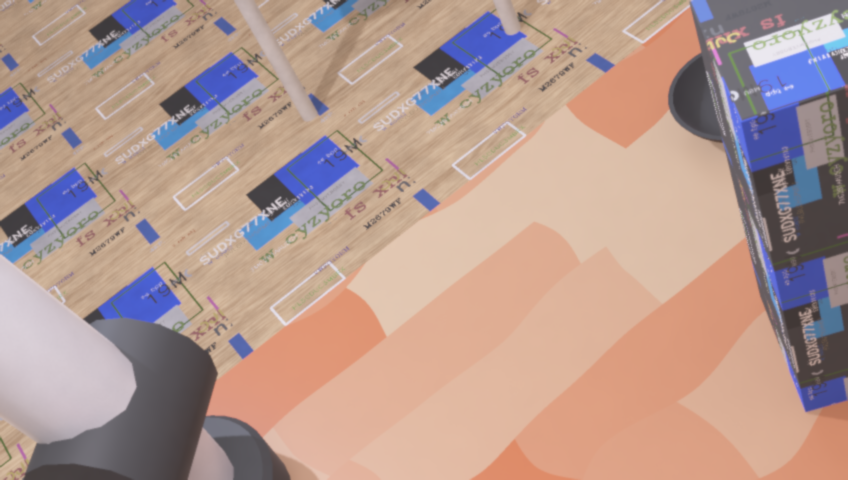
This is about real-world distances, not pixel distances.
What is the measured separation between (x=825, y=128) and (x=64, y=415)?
1.155ft

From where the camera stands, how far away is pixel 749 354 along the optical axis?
0.652 meters

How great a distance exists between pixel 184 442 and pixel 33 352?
9.1cm

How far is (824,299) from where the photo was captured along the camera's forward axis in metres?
0.556

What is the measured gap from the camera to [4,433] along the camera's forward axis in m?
1.961

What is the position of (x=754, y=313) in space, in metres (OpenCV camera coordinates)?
(0.174, 0.039, 0.667)

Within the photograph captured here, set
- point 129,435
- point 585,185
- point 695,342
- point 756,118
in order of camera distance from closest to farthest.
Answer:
point 756,118 → point 129,435 → point 695,342 → point 585,185

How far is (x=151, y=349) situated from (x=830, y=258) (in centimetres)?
31.8

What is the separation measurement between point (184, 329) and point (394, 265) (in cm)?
125.4

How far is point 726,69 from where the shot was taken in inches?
19.33

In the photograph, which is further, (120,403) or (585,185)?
(585,185)

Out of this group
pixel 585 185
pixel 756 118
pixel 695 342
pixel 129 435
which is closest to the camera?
pixel 756 118

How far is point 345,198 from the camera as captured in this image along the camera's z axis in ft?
6.681

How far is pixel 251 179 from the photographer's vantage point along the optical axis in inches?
84.43

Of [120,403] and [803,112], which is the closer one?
[803,112]

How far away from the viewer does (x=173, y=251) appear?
6.876 ft

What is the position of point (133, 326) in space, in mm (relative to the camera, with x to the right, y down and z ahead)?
(-143, 42, 622)

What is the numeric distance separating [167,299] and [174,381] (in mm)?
1444

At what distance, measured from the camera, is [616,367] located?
67.4cm

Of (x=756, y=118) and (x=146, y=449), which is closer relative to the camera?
(x=756, y=118)

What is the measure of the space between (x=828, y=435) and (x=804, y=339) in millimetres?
63

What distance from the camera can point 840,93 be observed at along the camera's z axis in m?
0.467

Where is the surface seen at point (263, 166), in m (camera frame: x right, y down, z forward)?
(-0.273, -0.125, 2.155)
